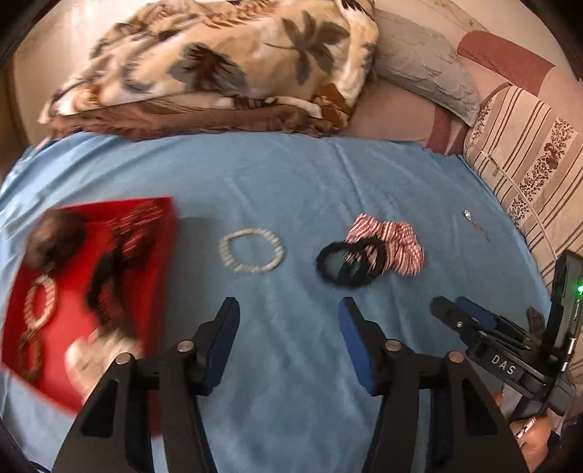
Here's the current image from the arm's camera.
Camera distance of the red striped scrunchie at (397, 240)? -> 231 millimetres
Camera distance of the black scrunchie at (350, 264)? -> 224 millimetres
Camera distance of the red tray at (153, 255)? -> 182 millimetres
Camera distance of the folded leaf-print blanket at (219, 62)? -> 265 millimetres
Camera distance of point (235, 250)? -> 227 millimetres
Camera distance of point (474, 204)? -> 360 millimetres
